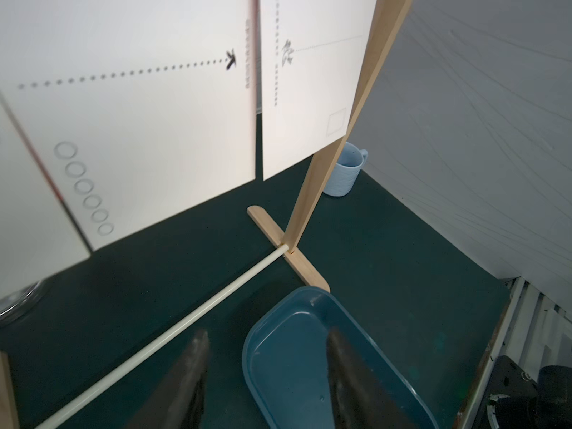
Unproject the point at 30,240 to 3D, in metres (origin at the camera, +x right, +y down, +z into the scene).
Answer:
(-0.107, 0.010, 0.092)

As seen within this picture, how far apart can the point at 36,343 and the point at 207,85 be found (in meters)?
0.42

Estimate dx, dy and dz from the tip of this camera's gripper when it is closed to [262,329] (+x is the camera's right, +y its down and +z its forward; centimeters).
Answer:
(-2.7, 10.3, 24.4)

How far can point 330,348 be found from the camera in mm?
90

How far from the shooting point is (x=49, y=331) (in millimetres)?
310

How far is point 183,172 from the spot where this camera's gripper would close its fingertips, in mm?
91

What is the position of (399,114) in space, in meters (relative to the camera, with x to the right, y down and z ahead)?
(0.272, -0.228, 0.600)

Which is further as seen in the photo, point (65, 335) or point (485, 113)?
point (485, 113)

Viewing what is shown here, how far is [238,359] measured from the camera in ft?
1.15

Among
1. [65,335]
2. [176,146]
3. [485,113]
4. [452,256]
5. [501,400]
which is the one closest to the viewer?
[176,146]

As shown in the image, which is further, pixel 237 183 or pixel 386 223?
pixel 386 223

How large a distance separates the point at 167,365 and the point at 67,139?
0.34 m

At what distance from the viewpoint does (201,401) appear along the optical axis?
0.284ft

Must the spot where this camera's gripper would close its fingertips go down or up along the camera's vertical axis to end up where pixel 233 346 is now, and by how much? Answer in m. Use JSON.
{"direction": "down", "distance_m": 0.136}

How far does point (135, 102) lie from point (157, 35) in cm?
2.6

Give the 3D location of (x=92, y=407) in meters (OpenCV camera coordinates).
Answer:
(-0.239, 0.223, 0.282)

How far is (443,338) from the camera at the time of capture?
17.55 inches

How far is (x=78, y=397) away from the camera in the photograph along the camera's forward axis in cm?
27.6

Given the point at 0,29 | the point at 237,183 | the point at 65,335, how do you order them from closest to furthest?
the point at 0,29 < the point at 237,183 < the point at 65,335

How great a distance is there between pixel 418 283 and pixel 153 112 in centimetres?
53.3

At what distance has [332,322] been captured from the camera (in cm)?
38.4

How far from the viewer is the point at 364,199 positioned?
60.1 cm

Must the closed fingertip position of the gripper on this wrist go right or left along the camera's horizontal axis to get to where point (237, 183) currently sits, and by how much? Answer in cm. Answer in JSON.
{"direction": "left", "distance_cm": 2.5}

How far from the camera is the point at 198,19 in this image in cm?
9.8

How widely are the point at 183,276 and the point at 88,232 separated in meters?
0.32

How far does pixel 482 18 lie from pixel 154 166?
1.963 feet

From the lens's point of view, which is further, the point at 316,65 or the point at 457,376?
the point at 457,376
